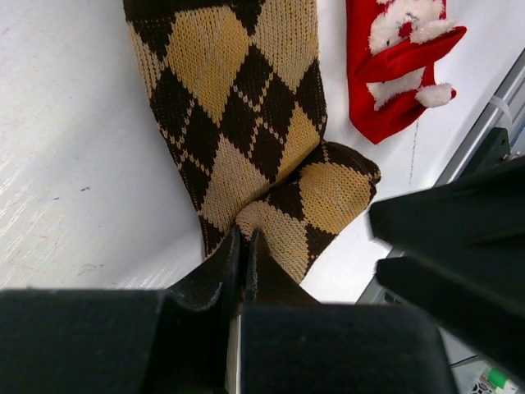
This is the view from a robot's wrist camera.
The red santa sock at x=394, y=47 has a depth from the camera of 17.5 centimeters.
